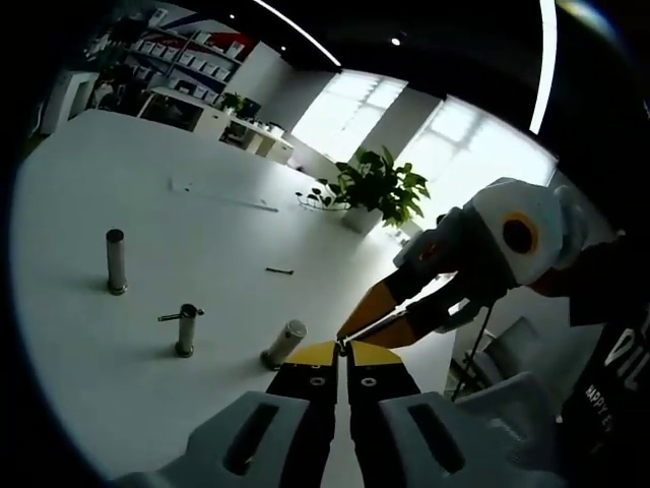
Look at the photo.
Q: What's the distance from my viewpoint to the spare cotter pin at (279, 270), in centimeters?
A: Maybe 34.6cm.
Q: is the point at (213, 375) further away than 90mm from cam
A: Yes
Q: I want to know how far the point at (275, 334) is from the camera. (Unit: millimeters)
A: Estimated at 235mm.
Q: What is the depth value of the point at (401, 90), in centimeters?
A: Around 252.8cm.
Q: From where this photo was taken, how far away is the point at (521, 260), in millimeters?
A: I'd estimate 99mm.
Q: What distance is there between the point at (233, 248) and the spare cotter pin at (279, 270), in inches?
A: Estimated: 3.4in.
